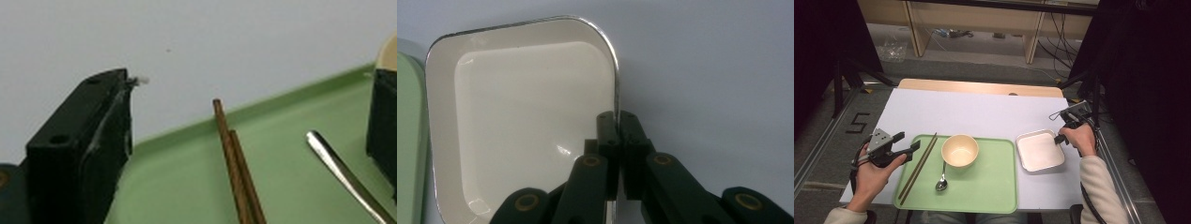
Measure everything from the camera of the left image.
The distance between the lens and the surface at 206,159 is 23.9 cm.
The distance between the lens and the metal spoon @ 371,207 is 21.8 cm.
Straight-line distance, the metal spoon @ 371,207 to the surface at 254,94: 10.1 cm.
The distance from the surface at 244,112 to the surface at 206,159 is 3.9 cm.
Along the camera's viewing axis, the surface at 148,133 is 25.6 cm out.
